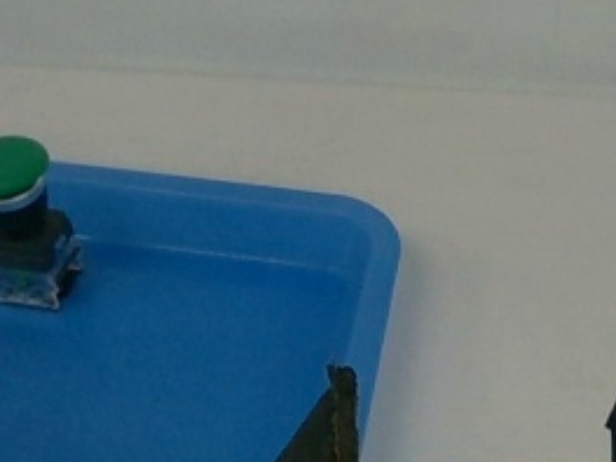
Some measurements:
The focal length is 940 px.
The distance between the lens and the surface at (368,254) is 17 in.
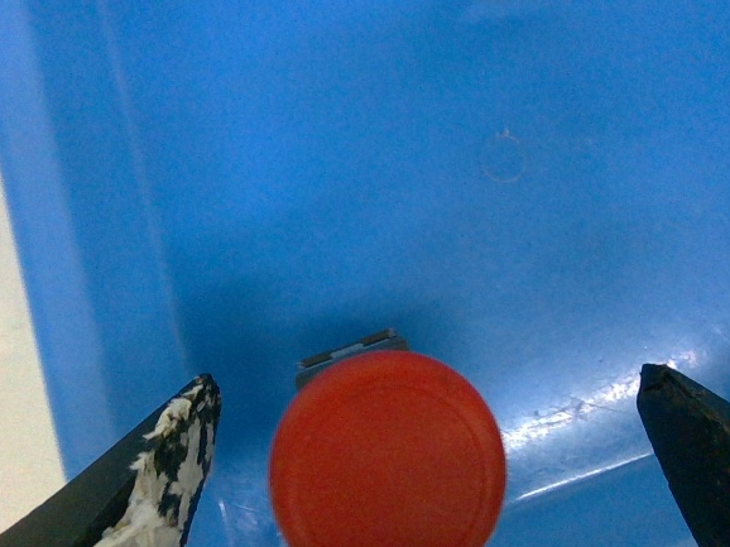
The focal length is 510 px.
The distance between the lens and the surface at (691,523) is 3 in.
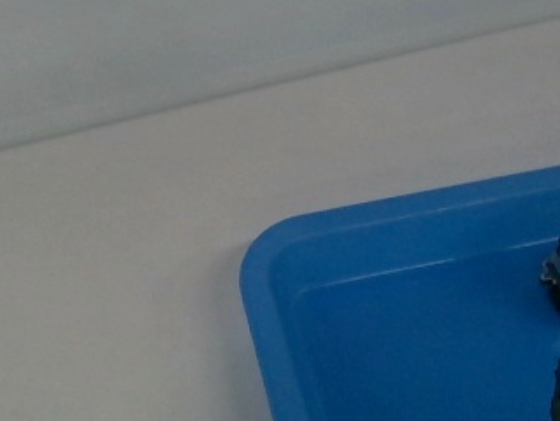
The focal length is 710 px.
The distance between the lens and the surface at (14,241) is 15 in.
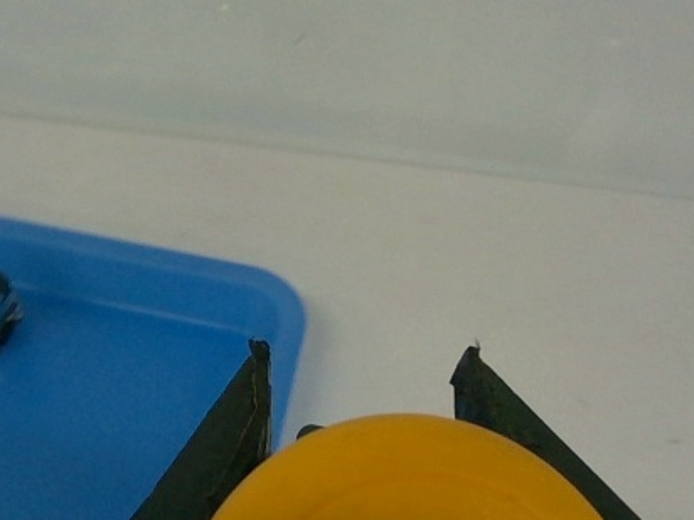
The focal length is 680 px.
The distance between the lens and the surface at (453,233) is 18 in.
